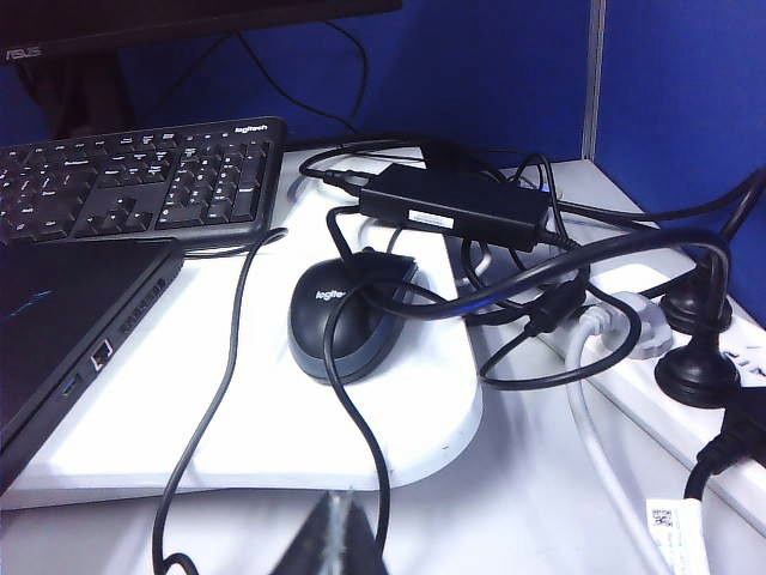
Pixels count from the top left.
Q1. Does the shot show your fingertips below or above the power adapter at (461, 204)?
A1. below

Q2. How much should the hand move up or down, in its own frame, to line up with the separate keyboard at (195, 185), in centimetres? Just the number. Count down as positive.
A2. 7.8

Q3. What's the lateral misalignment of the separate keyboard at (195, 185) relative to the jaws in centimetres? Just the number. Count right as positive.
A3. -15.3

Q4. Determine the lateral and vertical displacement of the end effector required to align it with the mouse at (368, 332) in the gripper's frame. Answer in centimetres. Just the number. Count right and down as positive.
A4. -0.4, 7.0

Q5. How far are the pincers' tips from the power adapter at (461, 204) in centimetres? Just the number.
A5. 30.3

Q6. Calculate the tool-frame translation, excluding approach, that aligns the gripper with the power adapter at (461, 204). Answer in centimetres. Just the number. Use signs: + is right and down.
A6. 5.3, 6.7

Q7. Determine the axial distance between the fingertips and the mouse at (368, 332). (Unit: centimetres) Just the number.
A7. 14.3

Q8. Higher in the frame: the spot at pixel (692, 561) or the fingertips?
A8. the fingertips

